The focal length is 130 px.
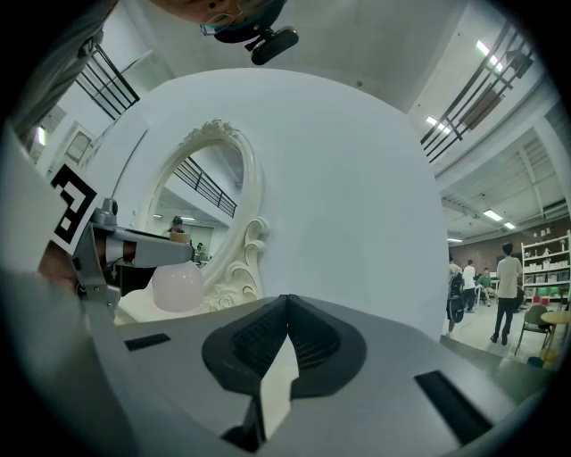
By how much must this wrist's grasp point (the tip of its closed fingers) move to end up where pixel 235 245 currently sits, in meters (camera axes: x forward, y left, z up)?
(0.229, 0.128, 0.010)

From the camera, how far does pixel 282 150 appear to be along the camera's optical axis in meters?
0.436

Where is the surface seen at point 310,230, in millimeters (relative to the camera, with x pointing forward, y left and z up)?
(382, -66, -7)

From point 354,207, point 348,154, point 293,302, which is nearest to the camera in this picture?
point 293,302

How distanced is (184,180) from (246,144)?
4351 millimetres

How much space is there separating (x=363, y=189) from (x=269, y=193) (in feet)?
1.020

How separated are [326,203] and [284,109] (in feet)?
1.621

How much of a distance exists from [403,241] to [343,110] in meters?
0.658

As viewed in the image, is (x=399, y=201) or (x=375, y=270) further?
(x=399, y=201)

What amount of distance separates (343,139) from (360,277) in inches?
20.03

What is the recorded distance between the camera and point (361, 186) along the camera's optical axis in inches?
16.18

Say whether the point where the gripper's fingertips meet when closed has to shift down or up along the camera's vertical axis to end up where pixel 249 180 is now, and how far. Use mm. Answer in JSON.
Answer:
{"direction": "up", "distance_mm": 194}

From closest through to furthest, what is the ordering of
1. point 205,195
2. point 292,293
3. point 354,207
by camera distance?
1. point 292,293
2. point 354,207
3. point 205,195

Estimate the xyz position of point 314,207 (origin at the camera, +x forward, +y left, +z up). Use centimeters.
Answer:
(39.6, -8.0, 6.3)

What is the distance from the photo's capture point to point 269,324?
0.078 metres

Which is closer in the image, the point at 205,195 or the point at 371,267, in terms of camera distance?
the point at 371,267

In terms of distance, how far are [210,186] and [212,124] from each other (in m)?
4.685

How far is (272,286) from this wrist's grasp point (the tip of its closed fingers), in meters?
0.270

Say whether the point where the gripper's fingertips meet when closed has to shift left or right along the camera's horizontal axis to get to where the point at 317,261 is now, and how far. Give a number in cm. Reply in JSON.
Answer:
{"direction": "right", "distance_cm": 8.8}

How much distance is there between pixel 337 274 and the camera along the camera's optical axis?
35.0 centimetres

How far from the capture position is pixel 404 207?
392mm

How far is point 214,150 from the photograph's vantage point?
499 millimetres

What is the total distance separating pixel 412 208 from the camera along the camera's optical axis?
390 millimetres

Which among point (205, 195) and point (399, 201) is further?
point (205, 195)

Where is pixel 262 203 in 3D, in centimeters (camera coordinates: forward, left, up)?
(39.8, 7.6, 7.4)

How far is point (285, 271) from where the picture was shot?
0.360 m

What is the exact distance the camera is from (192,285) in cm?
15.0
